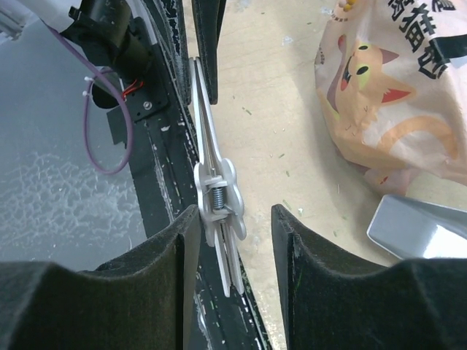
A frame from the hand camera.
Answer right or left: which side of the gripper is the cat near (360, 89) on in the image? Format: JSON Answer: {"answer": "right"}
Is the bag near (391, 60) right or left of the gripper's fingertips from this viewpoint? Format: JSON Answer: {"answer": "right"}
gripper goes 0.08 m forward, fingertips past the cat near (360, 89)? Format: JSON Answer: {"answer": false}
